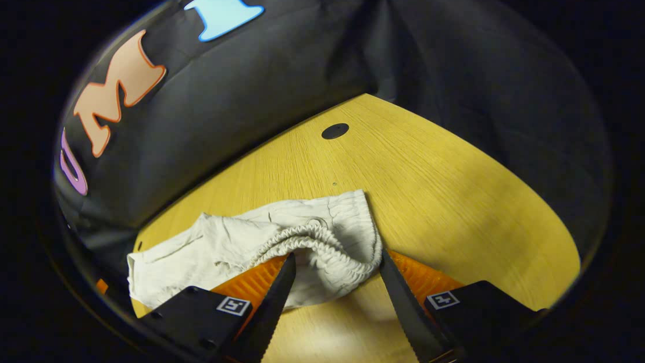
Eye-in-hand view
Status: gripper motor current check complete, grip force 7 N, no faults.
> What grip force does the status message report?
The reported grip force is 7 N.
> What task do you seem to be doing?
Handling or folding a garment on a table.
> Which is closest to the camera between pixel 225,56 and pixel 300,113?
pixel 225,56
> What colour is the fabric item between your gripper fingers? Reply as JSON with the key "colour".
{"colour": "white"}
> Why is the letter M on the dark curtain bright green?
It isn't green; it's orange-peach.
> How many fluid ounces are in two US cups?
16 fluid ounces.
